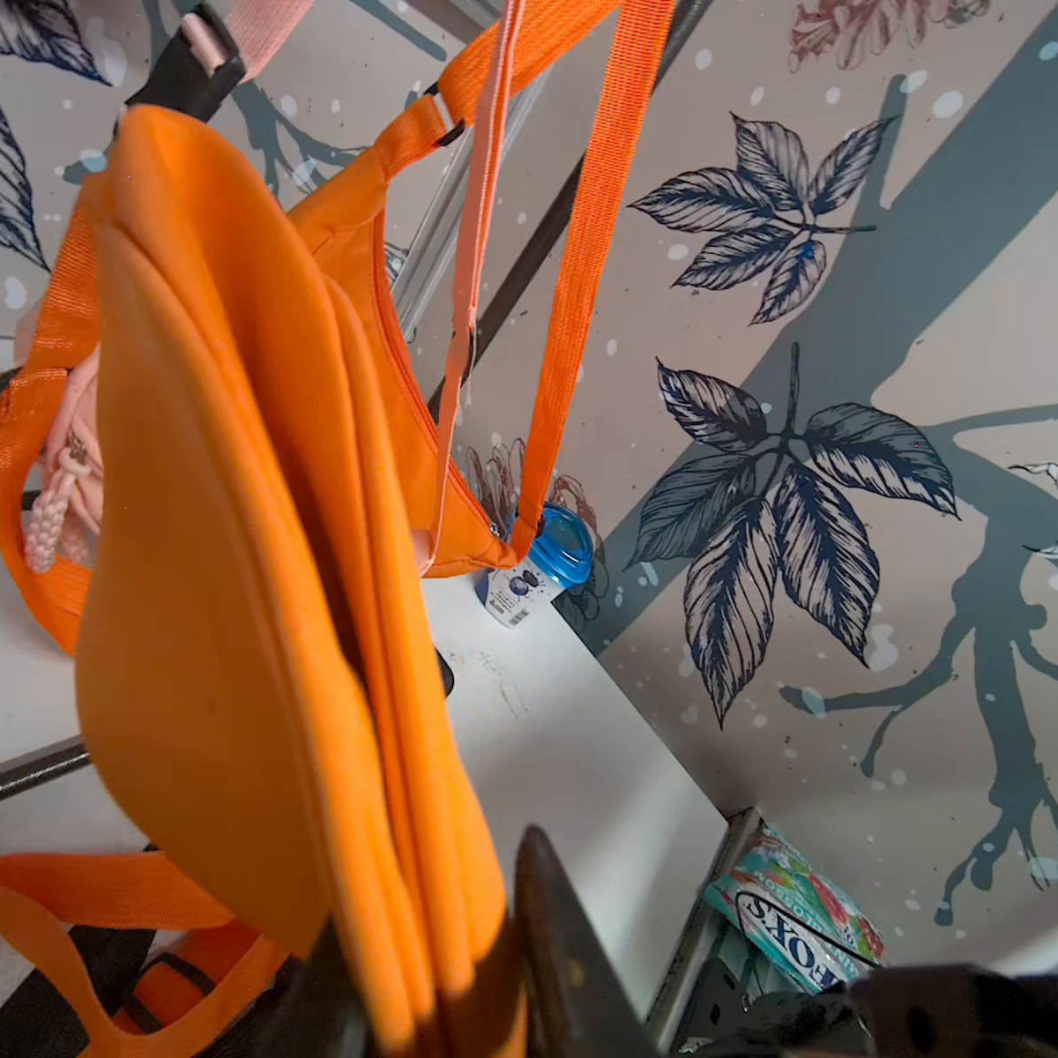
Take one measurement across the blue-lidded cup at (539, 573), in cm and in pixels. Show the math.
True span: about 13.1 cm
Edges: (500, 622), (583, 522)
Apparent span = sqrt((583 - 500)^2 + (622 - 522)^2) = 130 px
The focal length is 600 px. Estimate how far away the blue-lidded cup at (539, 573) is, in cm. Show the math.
Depth = focal length * true span / apparent span = 600 * 13.1 / 130 = 60.5 cm
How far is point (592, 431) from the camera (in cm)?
69.7
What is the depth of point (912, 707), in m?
0.536
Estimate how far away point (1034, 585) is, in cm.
47.0
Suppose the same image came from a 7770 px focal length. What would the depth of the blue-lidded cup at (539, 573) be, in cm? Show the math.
Depth = focal length * true span / apparent span = 7770 * 13.1 / 130 = 783.0 cm
